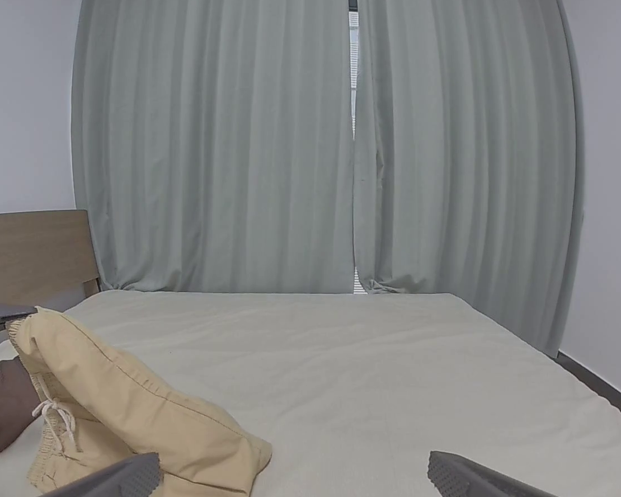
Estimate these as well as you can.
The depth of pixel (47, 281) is 1049 millimeters.
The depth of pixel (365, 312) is 1148 millimeters.
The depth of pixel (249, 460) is 323 millimeters.
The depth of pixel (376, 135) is 1371 millimeters.
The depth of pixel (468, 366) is 686 millimeters.
